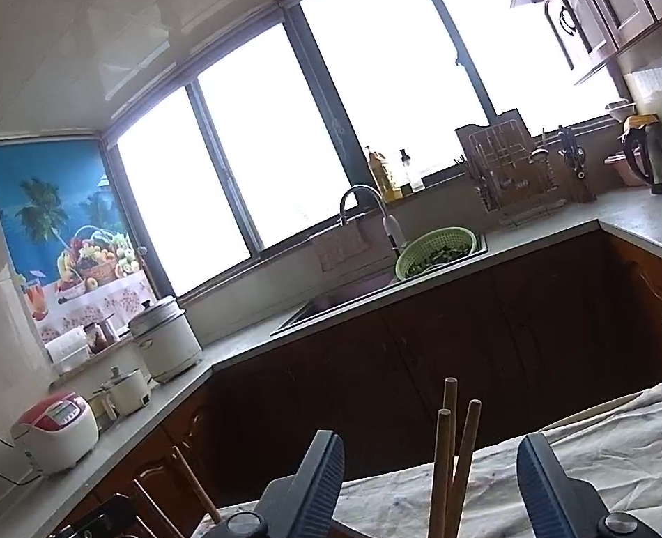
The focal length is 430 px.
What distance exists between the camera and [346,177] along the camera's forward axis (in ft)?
6.675

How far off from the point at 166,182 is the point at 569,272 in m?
2.147

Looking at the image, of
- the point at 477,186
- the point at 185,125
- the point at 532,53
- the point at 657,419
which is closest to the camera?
the point at 657,419

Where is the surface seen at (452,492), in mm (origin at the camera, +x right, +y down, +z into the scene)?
(43, 83, 140)

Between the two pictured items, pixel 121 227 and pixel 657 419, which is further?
pixel 121 227

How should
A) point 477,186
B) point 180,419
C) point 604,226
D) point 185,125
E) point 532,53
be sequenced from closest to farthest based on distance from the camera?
point 604,226 → point 180,419 → point 477,186 → point 532,53 → point 185,125

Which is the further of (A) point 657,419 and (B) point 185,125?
(B) point 185,125

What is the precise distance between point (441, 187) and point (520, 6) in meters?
0.919

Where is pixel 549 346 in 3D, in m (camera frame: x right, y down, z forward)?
(0.659, 0.226, 1.168)

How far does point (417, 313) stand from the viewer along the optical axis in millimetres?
1280

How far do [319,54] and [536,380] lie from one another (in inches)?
69.80

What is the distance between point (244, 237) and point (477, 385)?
146.2 cm

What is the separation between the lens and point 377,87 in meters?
1.923

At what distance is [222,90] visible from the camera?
217.5 cm

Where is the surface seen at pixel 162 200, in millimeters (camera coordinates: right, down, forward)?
(-1009, -424, 2399)

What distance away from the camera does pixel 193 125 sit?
224.7cm

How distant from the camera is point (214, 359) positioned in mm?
1676

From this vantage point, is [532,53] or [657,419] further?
[532,53]

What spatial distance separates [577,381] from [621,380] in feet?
0.498

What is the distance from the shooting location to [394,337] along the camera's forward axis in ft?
4.333

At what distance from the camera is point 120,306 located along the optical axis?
2126 mm

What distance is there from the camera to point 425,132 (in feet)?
6.186

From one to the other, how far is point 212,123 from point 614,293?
208.1 cm
